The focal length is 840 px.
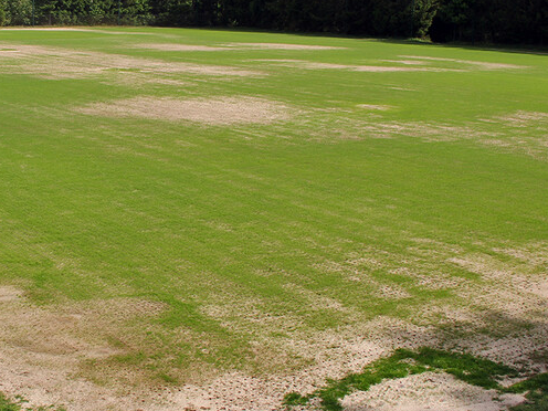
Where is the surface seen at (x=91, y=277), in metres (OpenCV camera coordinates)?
(-2.21, 0.88, 9.99)

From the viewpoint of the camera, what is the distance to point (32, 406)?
22.6 ft

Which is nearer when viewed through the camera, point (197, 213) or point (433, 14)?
point (197, 213)

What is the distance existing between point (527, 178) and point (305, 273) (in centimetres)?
742

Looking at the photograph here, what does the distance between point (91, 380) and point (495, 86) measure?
27511 mm

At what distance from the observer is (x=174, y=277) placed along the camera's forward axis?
10.1m

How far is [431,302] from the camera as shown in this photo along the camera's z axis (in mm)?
9685

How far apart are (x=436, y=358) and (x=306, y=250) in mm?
3449

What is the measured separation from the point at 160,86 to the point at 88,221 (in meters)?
17.6

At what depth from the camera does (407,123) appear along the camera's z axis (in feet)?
73.9

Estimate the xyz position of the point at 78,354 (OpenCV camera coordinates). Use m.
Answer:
(-1.88, 1.44, 7.99)

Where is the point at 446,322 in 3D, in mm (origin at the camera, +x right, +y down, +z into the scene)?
(1803, 1228, 9142)

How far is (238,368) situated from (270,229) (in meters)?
4.61

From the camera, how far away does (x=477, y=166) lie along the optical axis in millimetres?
17270

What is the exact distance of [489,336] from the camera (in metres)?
8.84

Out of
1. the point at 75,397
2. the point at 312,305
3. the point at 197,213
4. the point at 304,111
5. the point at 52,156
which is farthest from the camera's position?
the point at 304,111

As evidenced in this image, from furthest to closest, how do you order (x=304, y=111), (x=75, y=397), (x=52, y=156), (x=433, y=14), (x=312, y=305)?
(x=433, y=14) → (x=304, y=111) → (x=52, y=156) → (x=312, y=305) → (x=75, y=397)

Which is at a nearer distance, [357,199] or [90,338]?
[90,338]

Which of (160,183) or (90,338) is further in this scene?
(160,183)

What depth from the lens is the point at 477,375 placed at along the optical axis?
788 cm

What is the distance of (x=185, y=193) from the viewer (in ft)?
46.2

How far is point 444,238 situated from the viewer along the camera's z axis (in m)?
12.1

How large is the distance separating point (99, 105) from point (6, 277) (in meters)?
14.9
